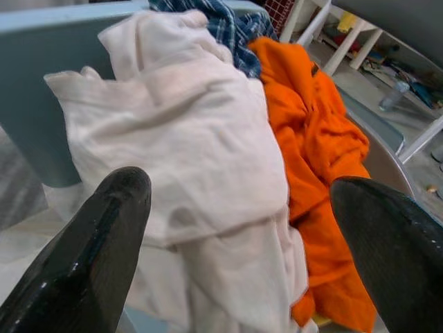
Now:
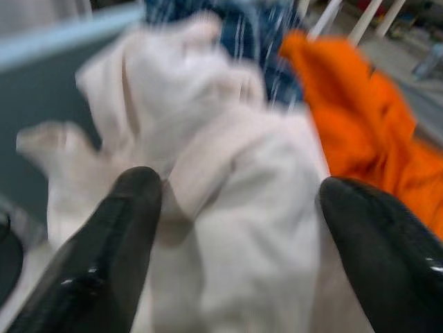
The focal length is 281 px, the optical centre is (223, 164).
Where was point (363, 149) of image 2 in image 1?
[297, 111]
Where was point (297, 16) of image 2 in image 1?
[269, 28]
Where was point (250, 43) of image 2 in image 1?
[228, 35]
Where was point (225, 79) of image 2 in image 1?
[205, 44]
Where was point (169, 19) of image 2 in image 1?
[169, 11]
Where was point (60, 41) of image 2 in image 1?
[82, 15]
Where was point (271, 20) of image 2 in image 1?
[248, 27]
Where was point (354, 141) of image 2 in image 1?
[291, 105]
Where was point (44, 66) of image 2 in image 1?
[69, 31]
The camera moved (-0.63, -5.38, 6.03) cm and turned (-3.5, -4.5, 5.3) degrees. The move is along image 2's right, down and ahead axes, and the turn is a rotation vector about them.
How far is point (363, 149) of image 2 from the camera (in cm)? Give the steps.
Same point in image 1: (297, 111)
Lens distortion: small
Without the rotation = (297, 111) rotated by (3.5, 4.5, -5.3) degrees = (316, 84)
Parallax in y = 84 − 149 = -65 px
Pixels from centre = 84 − 164 = -80 px
Depth = (focal length × move down − pixels from centre × move ahead) ÷ parallax = (281 × (-5.38) − (-80) × 6.03) ÷ (-65) = (-1511.78 − (-482.4)) ÷ (-65) = -1029.38 ÷ (-65) = 15.8 cm
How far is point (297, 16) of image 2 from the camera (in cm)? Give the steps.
Same point in image 1: (269, 28)
Lens distortion: small
Without the rotation = (269, 28) rotated by (3.5, 4.5, -5.3) degrees = (280, -1)
Parallax in x = 280 − 297 = -17 px
Pixels from centre = 280 − 223 = 57 px
Depth = (focal length × move right − pixels from centre × move ahead) ÷ parallax = (281 × (-0.63) − 57 × 6.03) ÷ (-17) = (-177.03 − 343.71) ÷ (-17) = -520.74 ÷ (-17) = 30.6 cm
